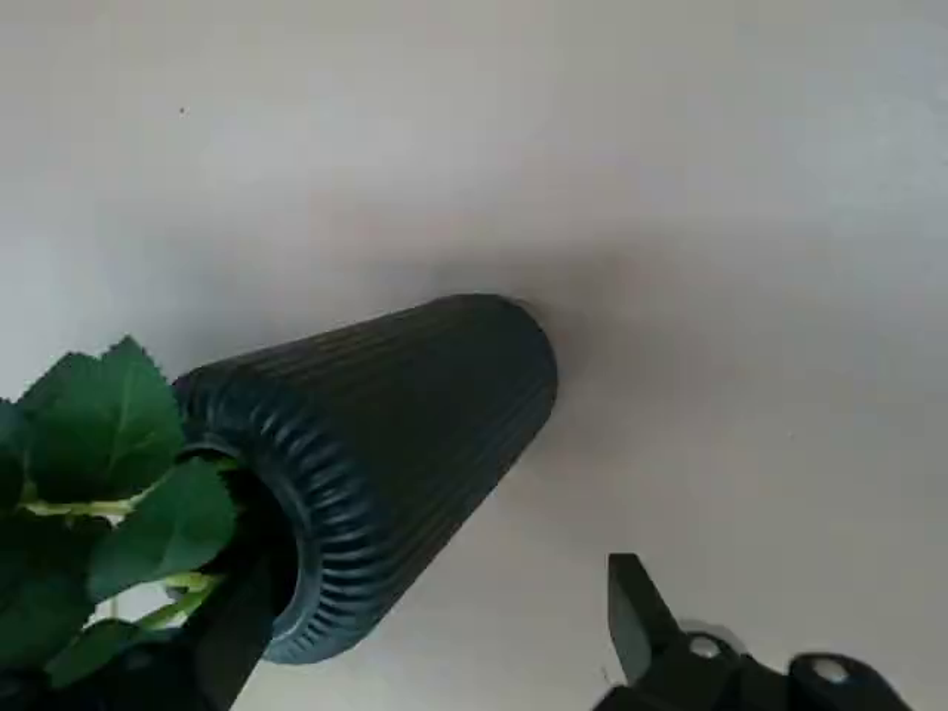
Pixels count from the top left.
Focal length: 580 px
Question: Distance the end effector must still advance to draw even with the black vase, in cm? Use a full sentence.
Answer: The forward offset of the black vase from the gripper's fingertips along the gripper's axis is 0.9 centimeters.

Question: State the up/down offset of the black vase from the gripper's pointing line in the gripper's own frame. Answer in cm. Use a full sentence.
Answer: Viewed through the wrist-mounted camera, the black vase is displaced vertically from the gripper's boresight by 3.4 centimeters up.

Question: How much lateral travel brings the tool tip in line with the black vase, in cm? Use a full sentence.
Answer: The lateral shift required before the jaws line up with the black vase is 1.8 centimeters to the left.

